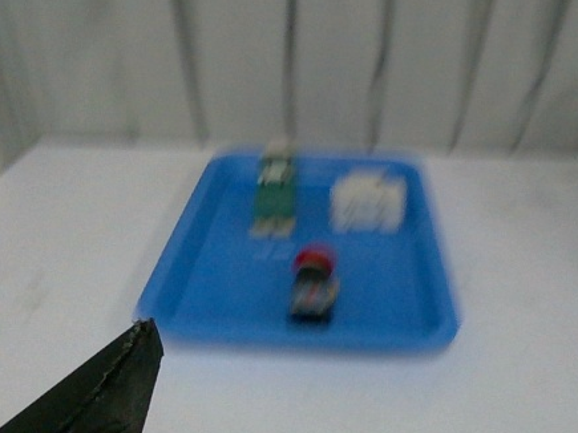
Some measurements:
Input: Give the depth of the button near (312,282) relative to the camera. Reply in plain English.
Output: The range from the camera to the button near (312,282) is 45.5 cm.
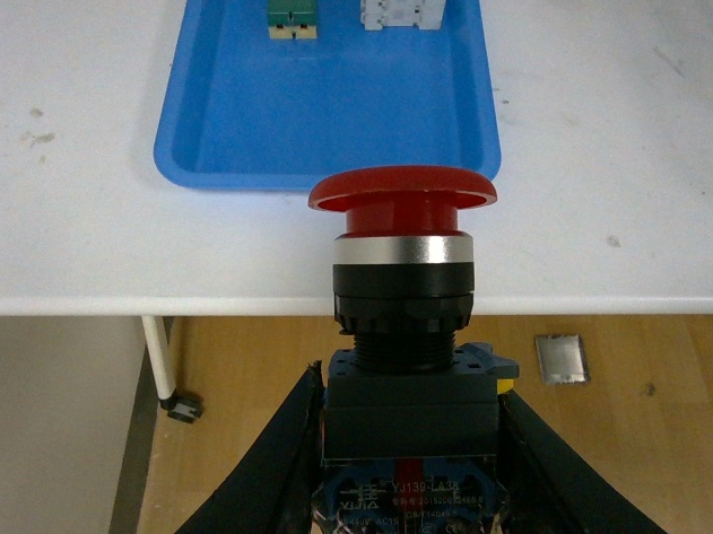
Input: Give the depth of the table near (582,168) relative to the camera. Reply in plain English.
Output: The range from the camera to the table near (582,168) is 38.0 cm.
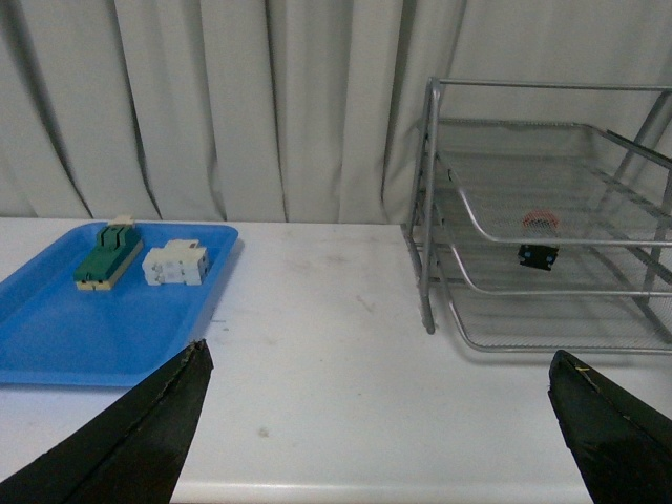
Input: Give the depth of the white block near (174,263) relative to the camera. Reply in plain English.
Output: The range from the camera to the white block near (174,263) is 55.6 cm.
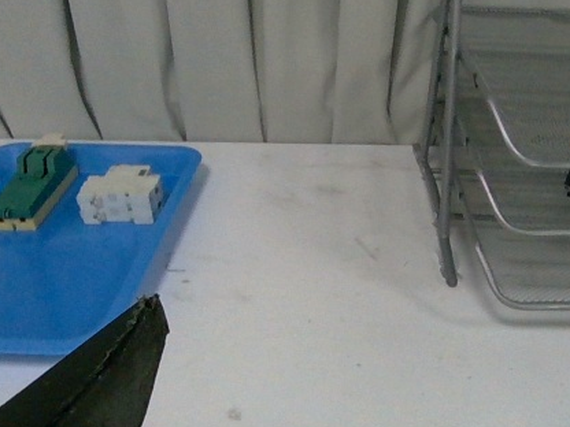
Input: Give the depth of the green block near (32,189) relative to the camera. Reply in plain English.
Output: The range from the camera to the green block near (32,189) is 59.7 cm.
